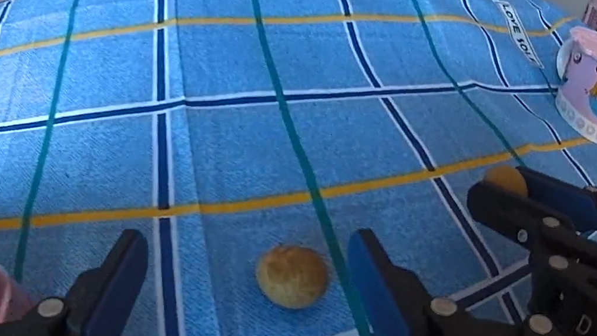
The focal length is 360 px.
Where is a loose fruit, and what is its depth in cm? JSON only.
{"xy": [291, 277], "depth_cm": 12.9}
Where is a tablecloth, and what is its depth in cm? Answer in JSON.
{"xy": [197, 153], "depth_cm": 20.0}
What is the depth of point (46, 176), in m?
0.185
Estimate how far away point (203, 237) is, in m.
0.161
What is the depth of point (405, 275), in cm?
8.4
